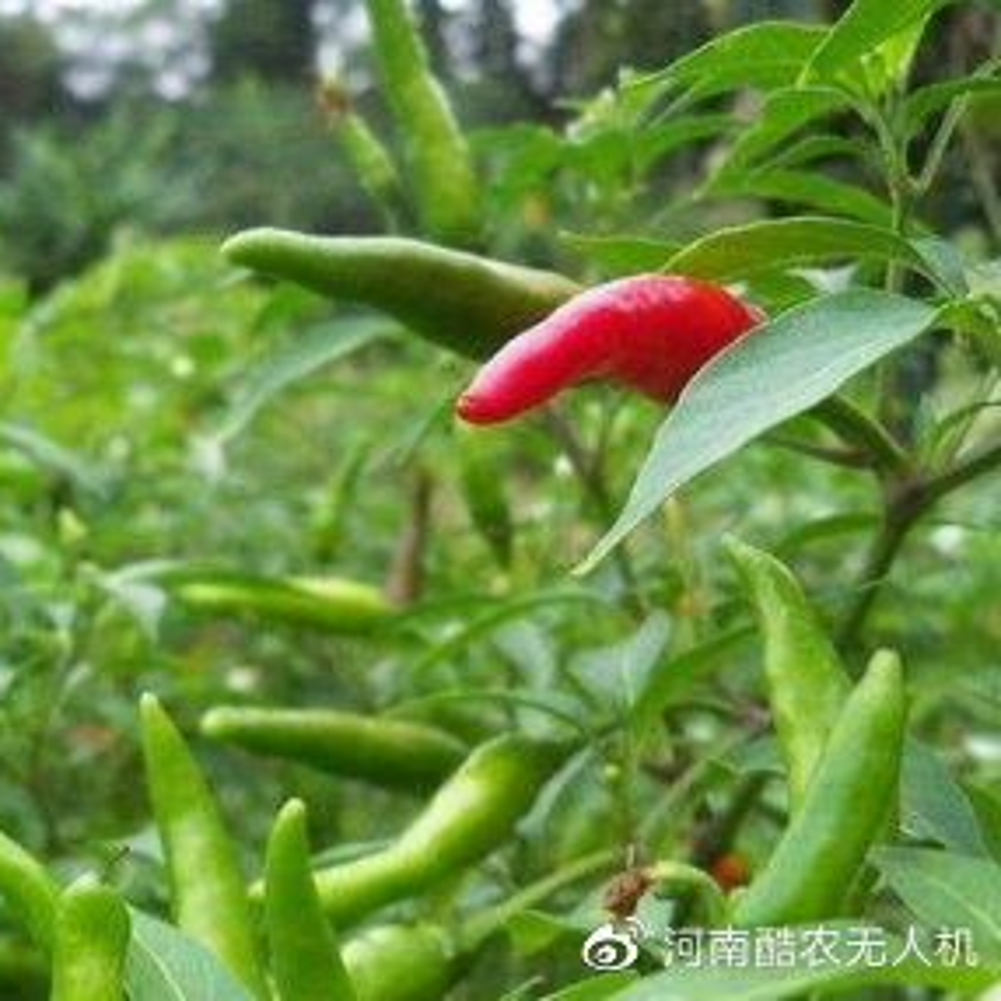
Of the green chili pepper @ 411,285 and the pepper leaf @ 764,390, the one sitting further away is the green chili pepper.
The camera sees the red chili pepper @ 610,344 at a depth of 432mm.
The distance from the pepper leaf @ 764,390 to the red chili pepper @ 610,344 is 43mm.
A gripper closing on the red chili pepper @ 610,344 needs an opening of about 13mm.
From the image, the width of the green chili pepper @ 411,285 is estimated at 11mm.
